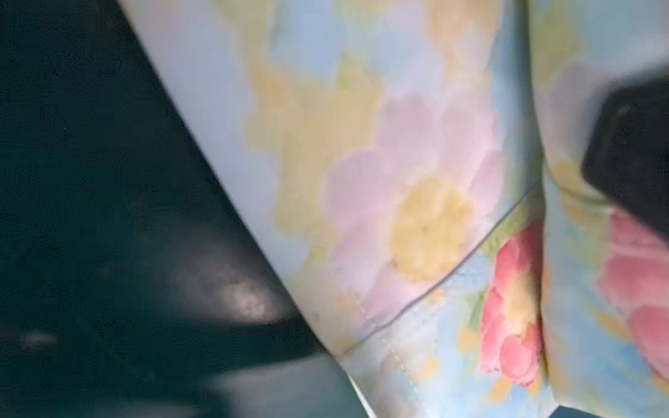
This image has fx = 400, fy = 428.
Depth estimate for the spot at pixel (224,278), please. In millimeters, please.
86
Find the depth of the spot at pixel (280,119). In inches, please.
2.9
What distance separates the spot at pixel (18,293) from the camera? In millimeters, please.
68
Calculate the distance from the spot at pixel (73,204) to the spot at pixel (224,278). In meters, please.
0.030
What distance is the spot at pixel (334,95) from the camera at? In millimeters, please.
75
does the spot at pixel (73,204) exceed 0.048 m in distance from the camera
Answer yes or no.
yes
